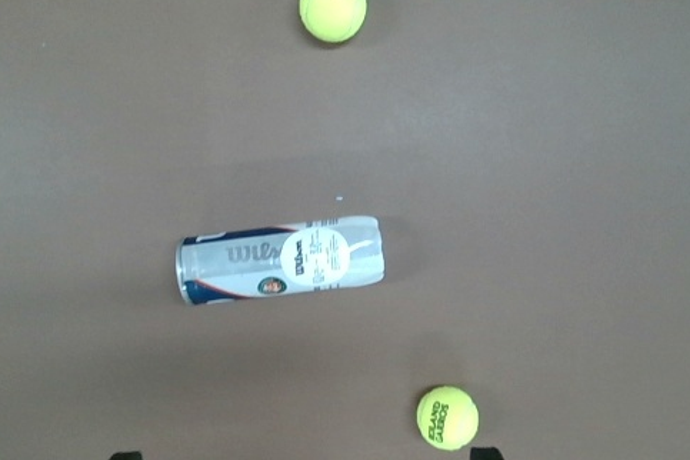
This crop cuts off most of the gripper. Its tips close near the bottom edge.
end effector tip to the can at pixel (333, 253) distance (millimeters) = 405
